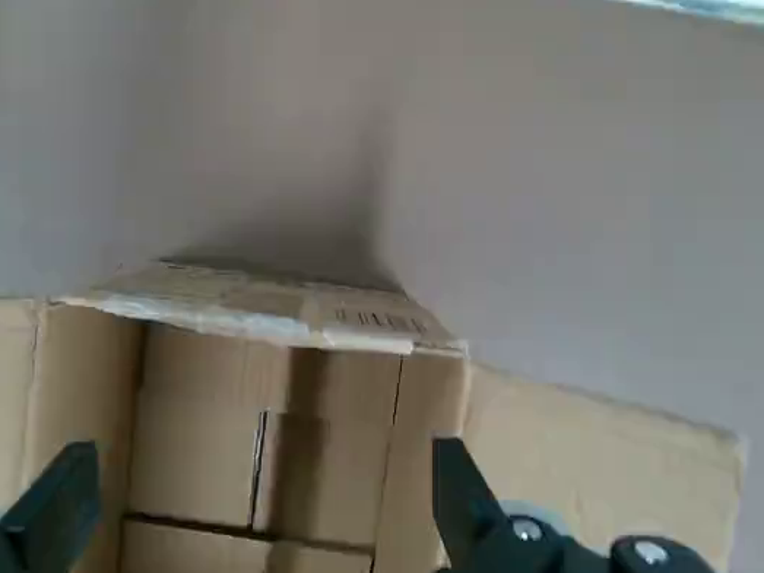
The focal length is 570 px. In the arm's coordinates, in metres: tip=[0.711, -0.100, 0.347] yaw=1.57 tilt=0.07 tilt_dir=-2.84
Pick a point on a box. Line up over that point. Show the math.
Box: at (257, 434)
Where the gripper would land: (292, 335)
Gap right in the image ≈ -0.041 m
Gap up in the image ≈ -0.128 m
Image right, in the arm's axes = (cos(yaw), sin(yaw)) = (cos(1.57), sin(1.57)) = (0.001, 1.000)
Image up, in the arm's axes = (-sin(yaw), cos(yaw)) = (-1.000, 0.001)
Move = gap right * image right + gap up * image up = -0.041 * (0.001, 1.000) + (-0.128) * (-1.000, 0.001) = (0.128, -0.041) m
Goal = tip + move = (0.711, -0.100) + (0.128, -0.041) = (0.839, -0.141) m
Distance to move = sqrt(0.128^2 + (-0.041)^2) = 0.134 m
Already lined up (within 0.02 m)? 0.134 >= 0.02, so no
